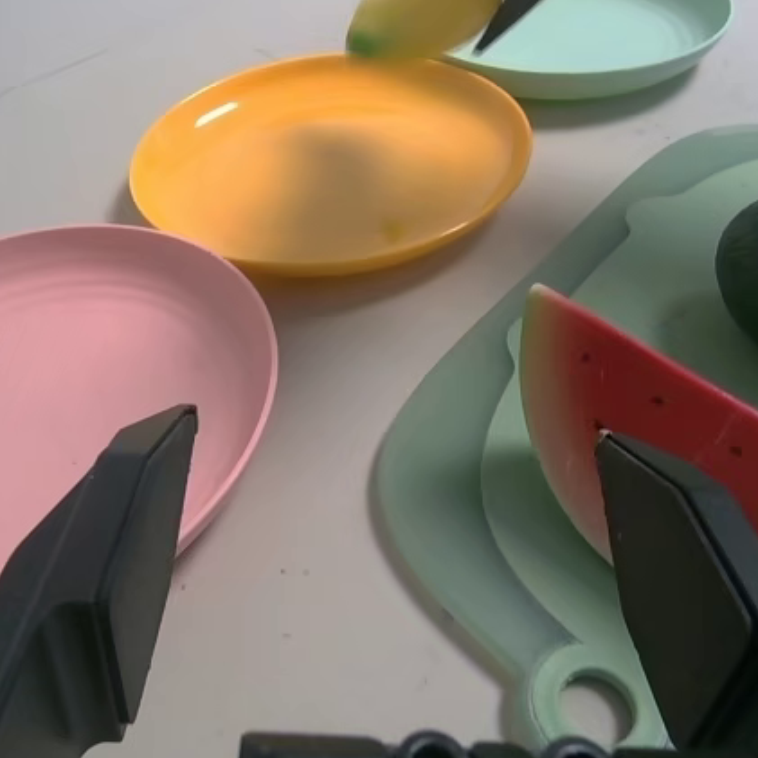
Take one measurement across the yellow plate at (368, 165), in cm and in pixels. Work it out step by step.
True size: about 19.1 cm
Opposite edges: (132, 165), (526, 165)
Size in pixels = 526 - 132 = 394 px
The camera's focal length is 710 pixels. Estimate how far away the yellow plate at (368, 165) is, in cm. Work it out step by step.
Distance = focal length * true size / size in pixels = 710 * 19.1 / 394 = 34.4 cm
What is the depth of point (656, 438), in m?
0.171
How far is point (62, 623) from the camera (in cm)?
7.8
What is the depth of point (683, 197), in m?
0.330
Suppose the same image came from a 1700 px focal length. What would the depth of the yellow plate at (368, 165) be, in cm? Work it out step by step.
Distance = focal length * true size / size in pixels = 1700 * 19.1 / 394 = 82.4 cm
